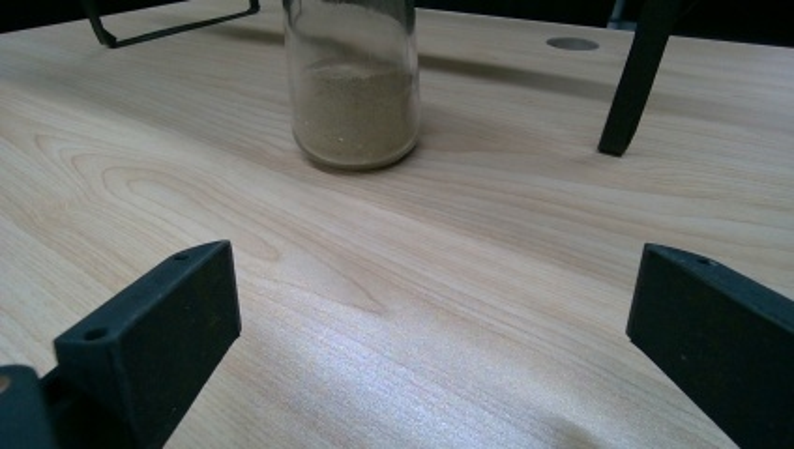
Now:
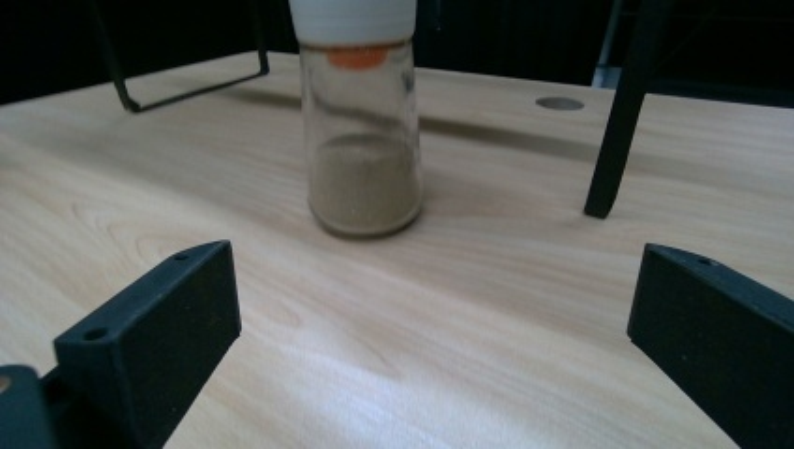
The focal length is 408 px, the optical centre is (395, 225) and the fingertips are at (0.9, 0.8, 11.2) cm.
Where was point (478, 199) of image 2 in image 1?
[482, 134]
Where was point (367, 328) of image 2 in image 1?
[354, 263]
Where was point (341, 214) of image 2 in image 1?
[329, 144]
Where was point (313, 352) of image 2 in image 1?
[291, 287]
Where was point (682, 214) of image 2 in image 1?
[705, 154]
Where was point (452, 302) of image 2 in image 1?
[449, 238]
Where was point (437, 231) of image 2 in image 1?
[435, 165]
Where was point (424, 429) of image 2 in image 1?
[413, 369]
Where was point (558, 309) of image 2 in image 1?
[569, 247]
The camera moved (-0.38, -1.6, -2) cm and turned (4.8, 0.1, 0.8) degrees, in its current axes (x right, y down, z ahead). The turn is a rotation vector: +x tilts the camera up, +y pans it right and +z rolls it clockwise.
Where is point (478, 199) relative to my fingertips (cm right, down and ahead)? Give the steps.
Same point in image 1: (482, 134)
Lens distortion: small
With the camera's turn undone = (482, 134) rotated by (-4.8, -0.1, -0.8) degrees = (479, 168)
Shift in y = 168 − 199 = -31 px
Pixels from centre = 168 − 225 = -57 px
Depth = (focal length × move down − pixels from centre × move ahead) / shift = (408 × (-1.6) − (-57) × (-2)) / (-31) = (-652.8 − 114) / (-31) = -766.8 / (-31) = 24.7 cm
Right of the camera = (x − centre x) × depth / focal length = (478 − 395) × 24.7 / 408 = 5.0 cm
Down from the camera = (y − centre y) × depth / focal length = (199 − 225) × 24.7 / 408 = -1.6 cm
Offset = (right, down, depth) − fingertips = (5.0, -1.6, 24.7) − (0.9, 0.8, 11.2) = (4.1, -2.4, 13.5) cm
If I closed now, would that point be between the fingertips? no
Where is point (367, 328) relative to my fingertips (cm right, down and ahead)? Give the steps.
Same point in image 1: (354, 263)
Lens distortion: small
With the camera's turn undone = (354, 263) rotated by (-4.8, -0.1, -0.8) degrees = (354, 298)
Shift in y = 298 − 328 = -30 px
Pixels from centre = 298 − 225 = 73 px
Depth = (focal length × move down − pixels from centre × move ahead) / shift = (408 × (-1.6) − 73 × (-2)) / (-30) = (-652.8 − (-146)) / (-30) = -506.8 / (-30) = 16.9 cm
Right of the camera = (x − centre x) × depth / focal length = (367 − 395) × 16.9 / 408 = -1.2 cm
Down from the camera = (y − centre y) × depth / focal length = (328 − 225) × 16.9 / 408 = 4.3 cm
Offset = (right, down, depth) − fingertips = (-1.2, 4.3, 16.9) − (0.9, 0.8, 11.2) = (-2.1, 3.5, 5.7) cm
If I closed now, would that point be between the fingertips? no
